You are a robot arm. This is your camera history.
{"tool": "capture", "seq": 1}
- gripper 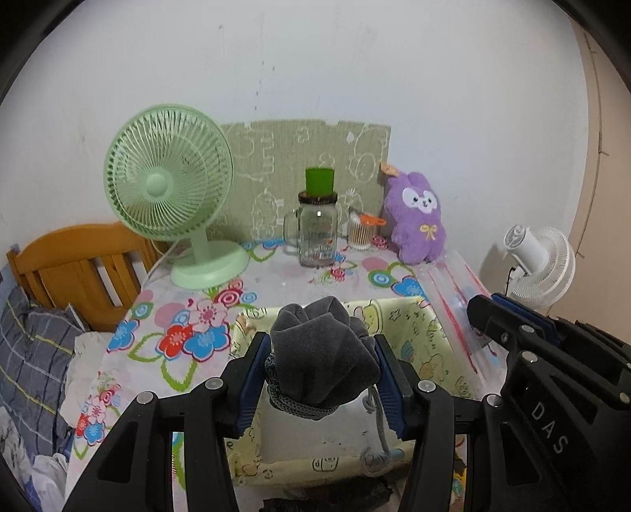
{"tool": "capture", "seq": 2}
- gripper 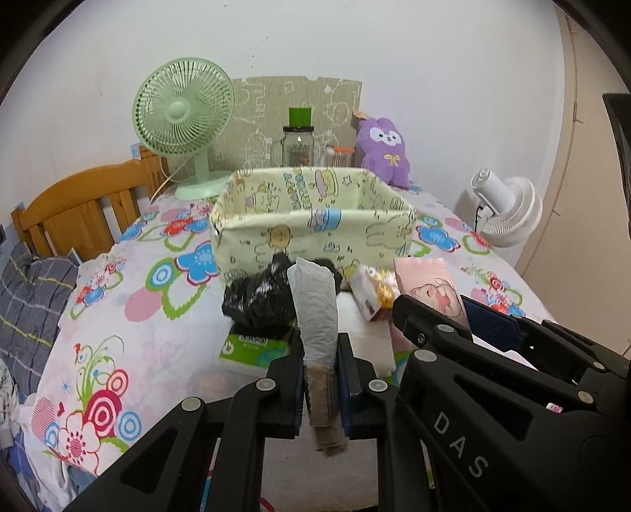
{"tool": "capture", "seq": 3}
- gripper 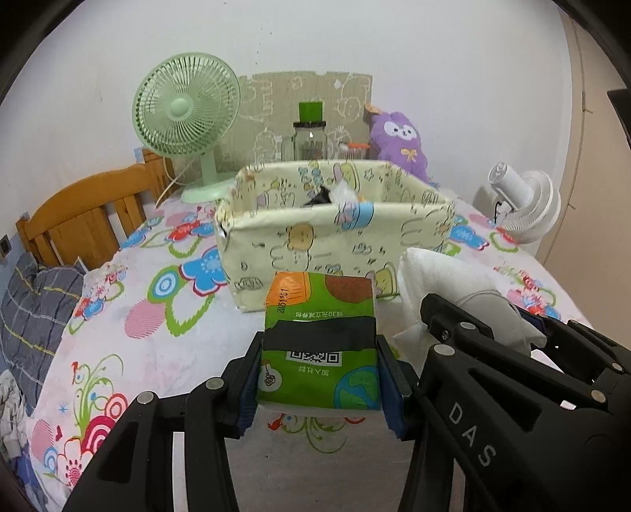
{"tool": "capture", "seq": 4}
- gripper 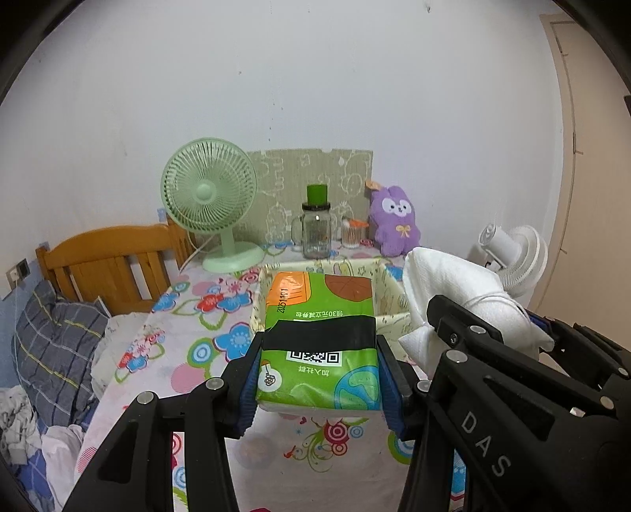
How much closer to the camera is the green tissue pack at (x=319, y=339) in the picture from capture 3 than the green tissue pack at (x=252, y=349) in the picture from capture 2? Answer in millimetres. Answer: 72 millimetres.
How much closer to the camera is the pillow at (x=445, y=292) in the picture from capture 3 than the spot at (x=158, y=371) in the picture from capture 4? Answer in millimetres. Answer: 168 millimetres.
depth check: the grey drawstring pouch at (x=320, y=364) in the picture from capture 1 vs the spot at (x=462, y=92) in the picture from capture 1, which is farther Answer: The spot at (x=462, y=92) in the picture from capture 1.
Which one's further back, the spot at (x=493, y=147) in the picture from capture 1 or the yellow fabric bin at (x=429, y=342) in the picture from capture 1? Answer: The spot at (x=493, y=147) in the picture from capture 1.
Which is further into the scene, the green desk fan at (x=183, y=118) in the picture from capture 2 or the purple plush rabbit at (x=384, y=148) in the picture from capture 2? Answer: The purple plush rabbit.
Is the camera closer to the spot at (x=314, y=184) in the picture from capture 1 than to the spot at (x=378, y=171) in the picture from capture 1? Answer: Yes.
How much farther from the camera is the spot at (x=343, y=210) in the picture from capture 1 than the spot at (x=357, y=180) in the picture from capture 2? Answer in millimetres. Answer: 235 millimetres.
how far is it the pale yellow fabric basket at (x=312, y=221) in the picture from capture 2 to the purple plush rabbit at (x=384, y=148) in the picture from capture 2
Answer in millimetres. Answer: Around 464 millimetres.
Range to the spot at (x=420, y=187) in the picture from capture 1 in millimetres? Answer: Around 494 millimetres.
